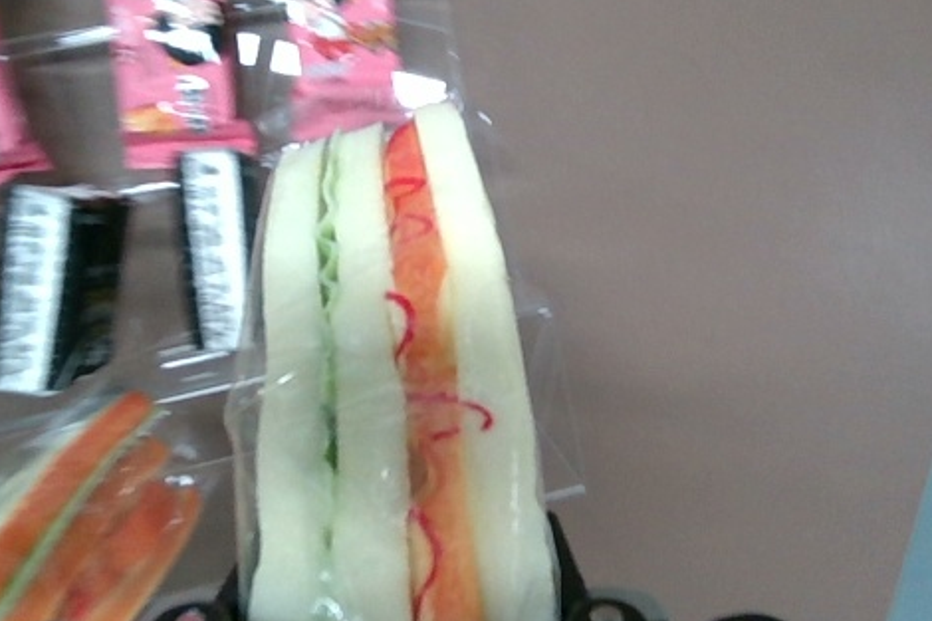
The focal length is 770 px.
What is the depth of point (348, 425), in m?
0.139
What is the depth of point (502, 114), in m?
0.431
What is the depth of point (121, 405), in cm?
25.9
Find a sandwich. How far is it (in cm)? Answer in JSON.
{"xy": [403, 606], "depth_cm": 11.8}
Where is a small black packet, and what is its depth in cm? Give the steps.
Location: (64, 231)
Endpoints: (48, 391), (70, 190)
Size in the image = √((70 − 48)² + (391 − 190)²) = 202 px
Actual size ≈ 7.3 cm
Depth = focal length × actual size / size in the image = 770 × 7.3 / 202 = 27.8 cm
